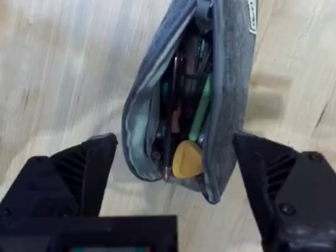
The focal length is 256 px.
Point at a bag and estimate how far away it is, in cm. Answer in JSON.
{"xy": [226, 83], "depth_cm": 20.1}
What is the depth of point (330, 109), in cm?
28.4
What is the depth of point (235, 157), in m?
0.236
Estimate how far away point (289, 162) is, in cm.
16.2
